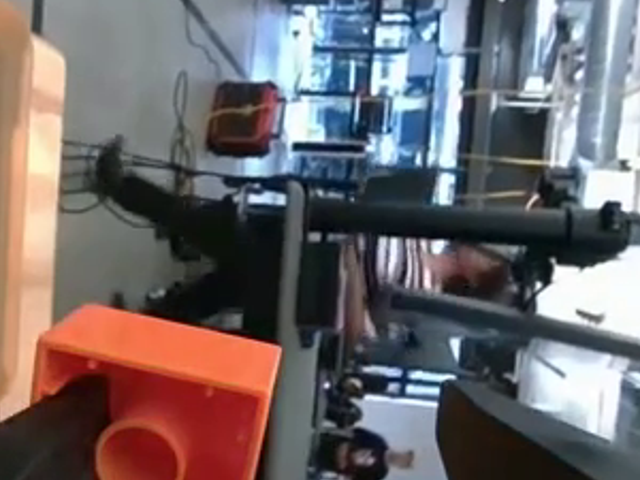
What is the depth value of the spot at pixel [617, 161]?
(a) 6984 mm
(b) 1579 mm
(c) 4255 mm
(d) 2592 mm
c
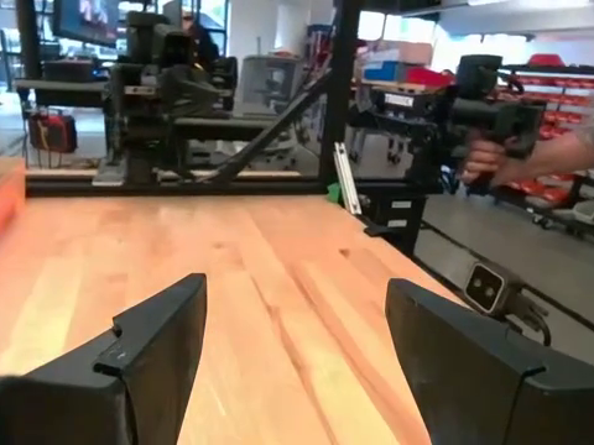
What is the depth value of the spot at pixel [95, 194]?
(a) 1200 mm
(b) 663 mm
b
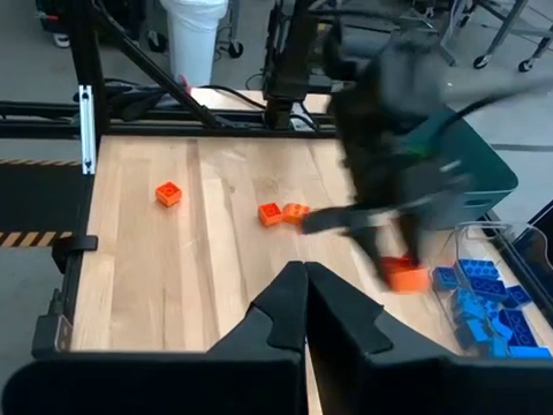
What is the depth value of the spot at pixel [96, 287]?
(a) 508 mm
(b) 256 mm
a
